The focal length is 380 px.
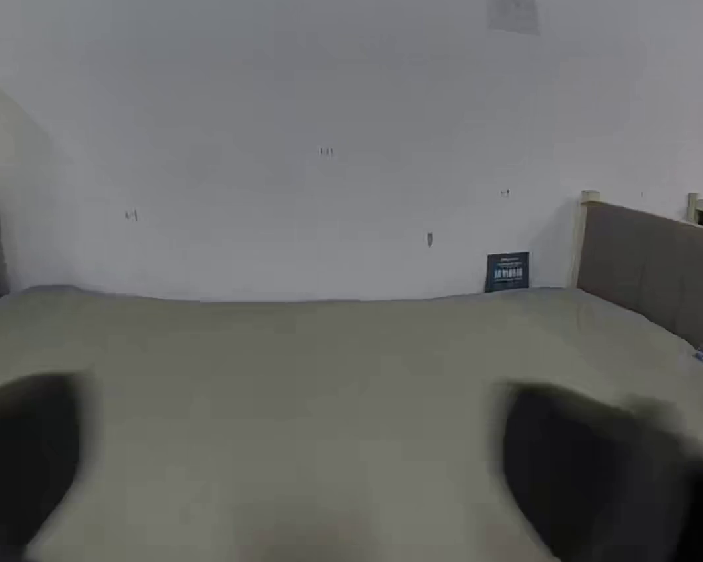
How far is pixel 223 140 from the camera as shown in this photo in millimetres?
1029

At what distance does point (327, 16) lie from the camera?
94.3cm

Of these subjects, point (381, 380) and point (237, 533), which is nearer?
point (237, 533)

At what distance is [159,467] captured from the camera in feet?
1.62

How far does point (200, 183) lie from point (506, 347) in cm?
98.6

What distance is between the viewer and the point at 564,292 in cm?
120.3

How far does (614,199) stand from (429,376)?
1104mm

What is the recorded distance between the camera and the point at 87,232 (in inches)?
41.76

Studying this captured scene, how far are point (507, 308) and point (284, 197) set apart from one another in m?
0.78

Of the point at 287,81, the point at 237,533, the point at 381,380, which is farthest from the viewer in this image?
the point at 287,81

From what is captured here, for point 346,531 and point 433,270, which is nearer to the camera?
point 346,531

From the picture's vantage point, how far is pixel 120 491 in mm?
429

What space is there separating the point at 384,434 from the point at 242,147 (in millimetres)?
877

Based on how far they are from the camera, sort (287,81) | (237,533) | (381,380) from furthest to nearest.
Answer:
(287,81)
(381,380)
(237,533)

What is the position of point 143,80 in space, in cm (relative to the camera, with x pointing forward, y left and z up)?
(92.7, 64.6, 61.2)

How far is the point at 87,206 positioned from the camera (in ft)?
3.39

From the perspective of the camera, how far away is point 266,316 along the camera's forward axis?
3.461ft

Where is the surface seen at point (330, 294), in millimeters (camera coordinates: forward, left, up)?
(1222, 68, -44)

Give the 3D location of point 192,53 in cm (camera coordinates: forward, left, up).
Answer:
(92.4, 47.8, 68.7)

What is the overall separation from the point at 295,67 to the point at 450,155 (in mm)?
563

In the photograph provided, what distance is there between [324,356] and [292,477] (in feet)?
1.20

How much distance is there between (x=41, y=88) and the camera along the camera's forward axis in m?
0.87

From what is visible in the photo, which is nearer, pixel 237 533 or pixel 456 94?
pixel 237 533
